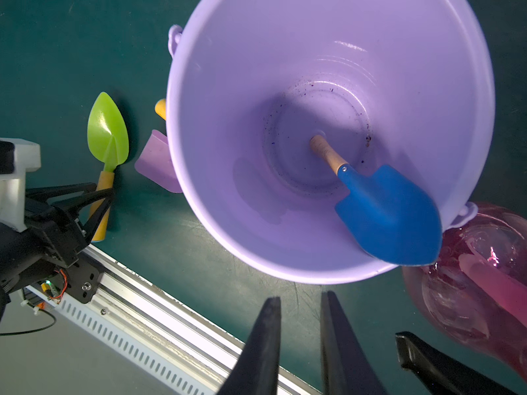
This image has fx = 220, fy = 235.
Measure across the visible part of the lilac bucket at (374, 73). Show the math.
Real span ≈ 20.6 cm
Edges: (168, 142), (490, 142)
Span in pixels = 490 − 168 = 322 px
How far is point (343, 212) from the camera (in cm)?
19.8
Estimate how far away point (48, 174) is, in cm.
37.9
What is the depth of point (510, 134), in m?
0.288
